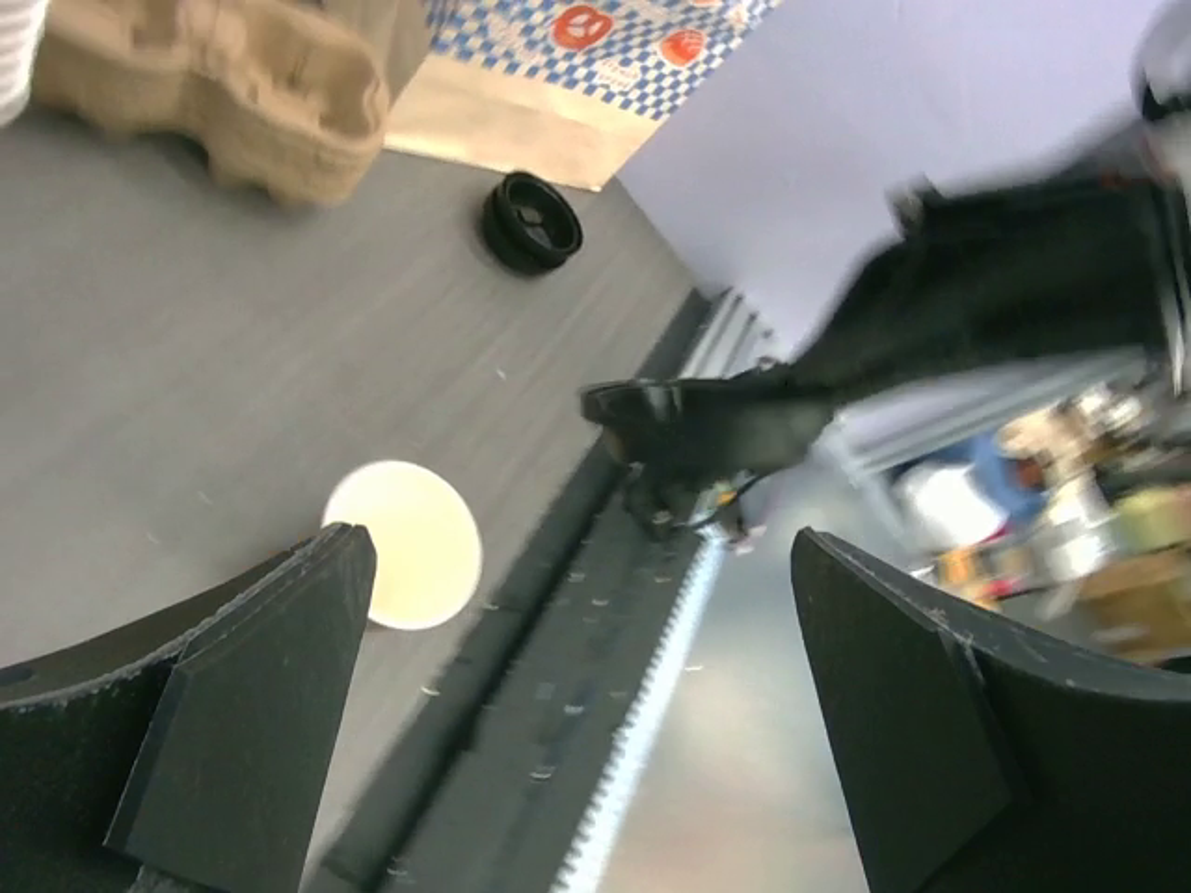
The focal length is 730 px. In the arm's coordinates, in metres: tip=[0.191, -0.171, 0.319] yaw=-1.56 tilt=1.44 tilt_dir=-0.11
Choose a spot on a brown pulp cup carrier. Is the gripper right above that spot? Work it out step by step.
Brown pulp cup carrier: pixel (246, 92)
Where the gripper would land: (173, 728)
Error right in the image ~ -0.068 m, ignoring height (the point only appears right of the landing spot because of the viewpoint)
Error up in the image ~ 0.326 m
Image right, in the arm's axes = (cos(yaw), sin(yaw)) = (cos(-1.56), sin(-1.56)) = (0.011, -1.000)
Image up, in the arm's axes = (-sin(yaw), cos(yaw)) = (1.000, 0.011)
Move = error right * image right + error up * image up = -0.068 * (0.011, -1.000) + 0.326 * (1.000, 0.011) = (0.325, 0.072) m
Goal = tip + move = (0.191, -0.171) + (0.325, 0.072) = (0.516, -0.099) m
Distance to move = sqrt(0.325**2 + 0.072**2) = 0.333 m
Lined up (within 0.02 m)? 0.333 >= 0.02, so no
